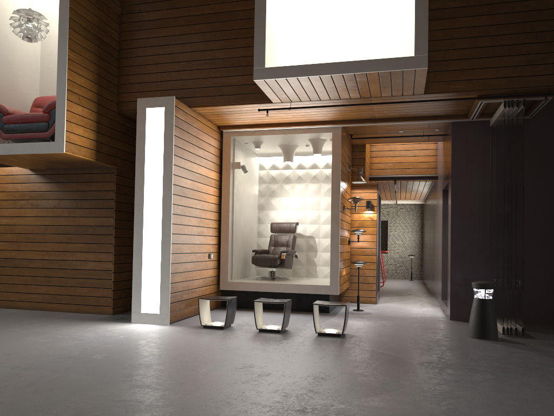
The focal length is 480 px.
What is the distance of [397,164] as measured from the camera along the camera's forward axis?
1048 centimetres

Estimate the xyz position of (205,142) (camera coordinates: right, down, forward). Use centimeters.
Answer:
(-113, -140, 753)

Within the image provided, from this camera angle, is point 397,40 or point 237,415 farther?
point 397,40

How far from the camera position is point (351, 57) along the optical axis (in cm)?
718

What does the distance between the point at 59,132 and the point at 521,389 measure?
19.1 feet

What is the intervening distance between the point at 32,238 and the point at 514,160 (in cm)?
713

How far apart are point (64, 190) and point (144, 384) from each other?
15.5ft

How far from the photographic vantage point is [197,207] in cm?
727

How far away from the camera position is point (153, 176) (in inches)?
257

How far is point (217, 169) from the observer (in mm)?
8052

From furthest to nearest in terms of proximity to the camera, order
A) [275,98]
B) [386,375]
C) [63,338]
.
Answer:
[275,98] > [63,338] > [386,375]

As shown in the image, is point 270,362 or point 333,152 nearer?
point 270,362

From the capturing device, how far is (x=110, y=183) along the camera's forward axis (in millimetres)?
7253

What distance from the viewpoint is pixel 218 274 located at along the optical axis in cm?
813

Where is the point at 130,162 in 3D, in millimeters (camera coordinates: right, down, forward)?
(-2329, -1096, 7599)

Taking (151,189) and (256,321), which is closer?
(256,321)

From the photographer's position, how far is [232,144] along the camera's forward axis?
27.0 ft

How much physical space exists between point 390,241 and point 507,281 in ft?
35.2

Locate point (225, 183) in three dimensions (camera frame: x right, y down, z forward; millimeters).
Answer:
(-868, -815, 8132)

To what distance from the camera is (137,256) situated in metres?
6.55

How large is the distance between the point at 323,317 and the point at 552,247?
349 centimetres

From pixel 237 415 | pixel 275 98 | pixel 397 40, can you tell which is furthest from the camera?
pixel 397 40

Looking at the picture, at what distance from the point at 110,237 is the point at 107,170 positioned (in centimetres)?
102
